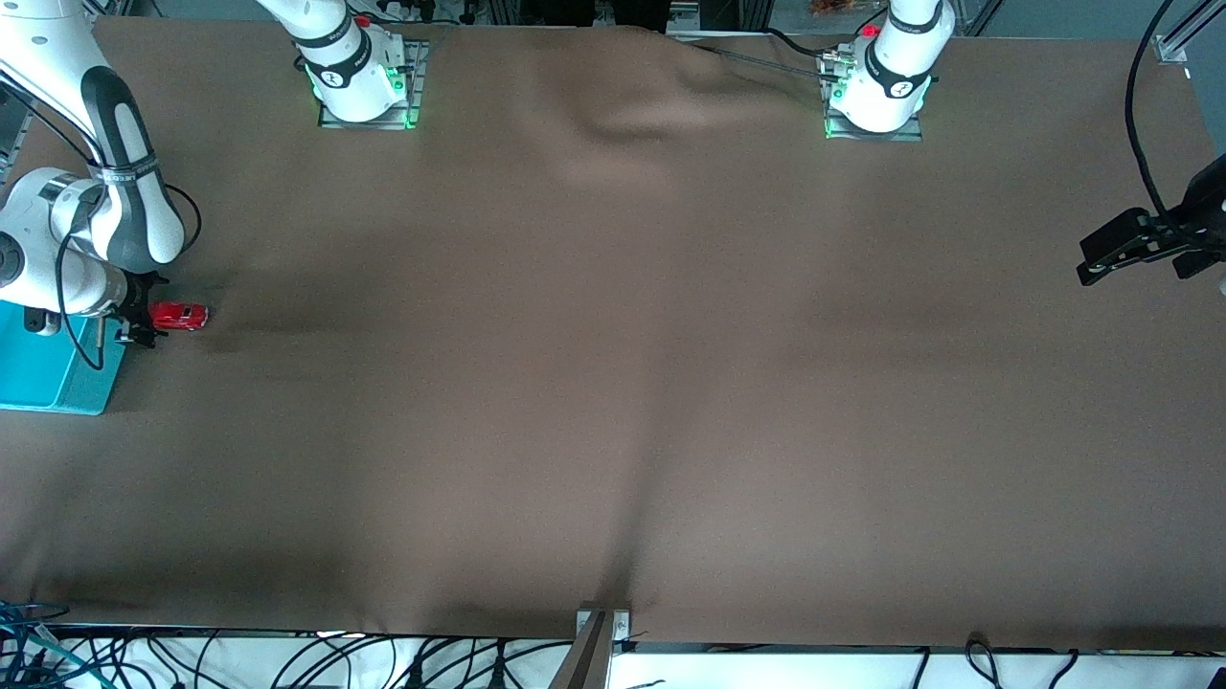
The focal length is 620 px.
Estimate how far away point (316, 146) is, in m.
1.237
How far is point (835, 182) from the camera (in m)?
1.206
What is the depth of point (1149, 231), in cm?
51.0
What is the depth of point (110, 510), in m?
1.017
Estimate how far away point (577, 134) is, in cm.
122.8
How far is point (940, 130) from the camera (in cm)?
124.5
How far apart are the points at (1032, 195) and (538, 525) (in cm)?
110.8
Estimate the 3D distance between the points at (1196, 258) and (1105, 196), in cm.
76.9
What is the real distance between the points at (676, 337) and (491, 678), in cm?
61.4
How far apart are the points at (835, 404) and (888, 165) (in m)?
0.503
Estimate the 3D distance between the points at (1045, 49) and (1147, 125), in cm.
25.4
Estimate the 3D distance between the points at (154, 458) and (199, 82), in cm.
77.9
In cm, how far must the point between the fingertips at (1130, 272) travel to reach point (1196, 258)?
4.9
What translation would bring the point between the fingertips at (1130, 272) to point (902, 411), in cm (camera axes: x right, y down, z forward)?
-0.8, 18.5, 46.0
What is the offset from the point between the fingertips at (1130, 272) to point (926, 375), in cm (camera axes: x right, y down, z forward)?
4.3, 12.4, 48.0
